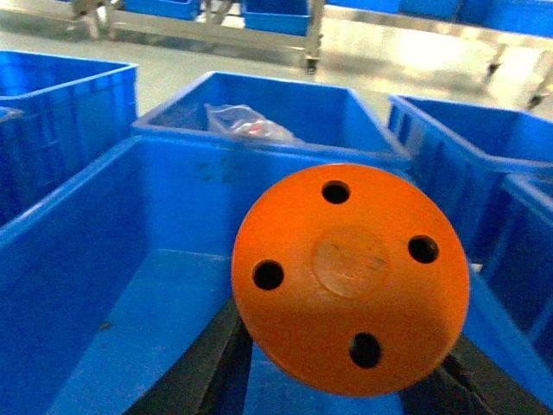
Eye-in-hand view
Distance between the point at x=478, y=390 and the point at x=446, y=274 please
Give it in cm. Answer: As the crow flies, the point at x=478, y=390 to the point at x=446, y=274 is 2.1 cm.
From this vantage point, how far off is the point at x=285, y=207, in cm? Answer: Along the camera's viewing axis, the point at x=285, y=207 is 6.9 cm out.
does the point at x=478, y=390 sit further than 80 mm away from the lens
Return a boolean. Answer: false
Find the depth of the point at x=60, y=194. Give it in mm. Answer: From the lens, the point at x=60, y=194 is about 264 mm away.
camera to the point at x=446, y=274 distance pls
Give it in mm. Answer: The depth of the point at x=446, y=274 is 63 mm.
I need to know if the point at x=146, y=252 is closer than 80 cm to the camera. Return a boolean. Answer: true
